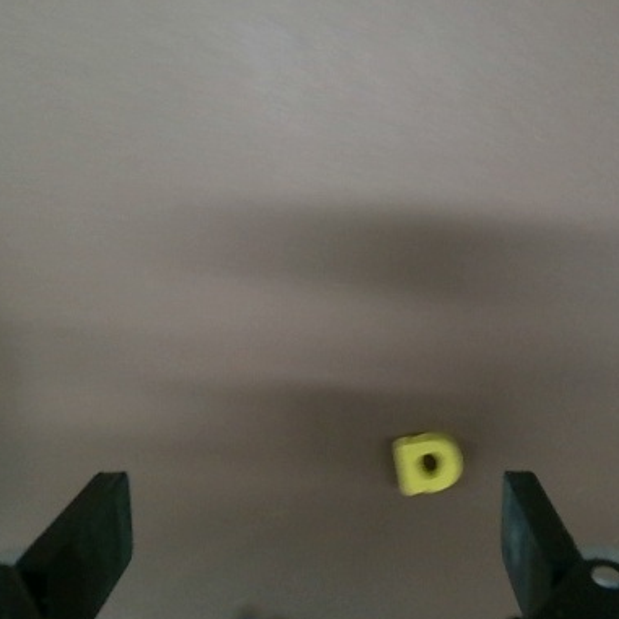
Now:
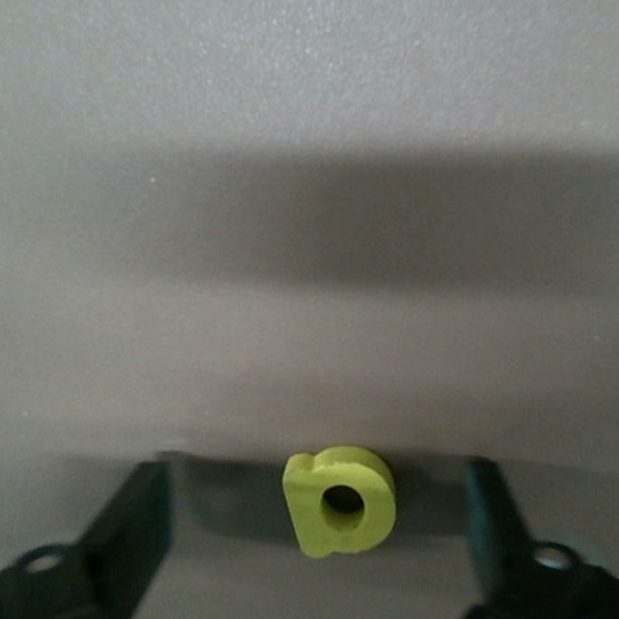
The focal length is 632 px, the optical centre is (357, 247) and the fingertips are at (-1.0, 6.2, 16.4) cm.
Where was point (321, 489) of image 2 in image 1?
[417, 455]
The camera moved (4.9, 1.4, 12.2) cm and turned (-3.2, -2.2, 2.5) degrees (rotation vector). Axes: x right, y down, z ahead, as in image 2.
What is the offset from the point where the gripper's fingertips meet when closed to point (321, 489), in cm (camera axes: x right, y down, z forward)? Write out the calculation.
Match in image 1: (417, 455)
Lens distortion: small
Corrected for the turn = (417, 455) rotated by (3.2, 2.2, -2.5) degrees = (449, 414)
Disparity in x = 449 - 321 = 128 px
Pixels from centre = 449 - 357 = 92 px
Depth = (focal length * move right - pixels from centre * move ahead) / disparity = (632 * 4.9 - 92 * 12.2) / 128 = (3096.8 - 1122.4) / 128 = 1974.4 / 128 = 15.4 cm
Right of the camera = (x - centre x) * depth / focal length = (321 - 357) * 15.4 / 632 = -0.9 cm
Down from the camera = (y - centre y) * depth / focal length = (489 - 247) * 15.4 / 632 = 5.9 cm
From the fingertips = (right, down, depth) - fingertips = (-0.9, 5.9, 15.4) - (-1.0, 6.2, 16.4) = (0.1, -0.3, -1.0) cm
Between the fingers? yes
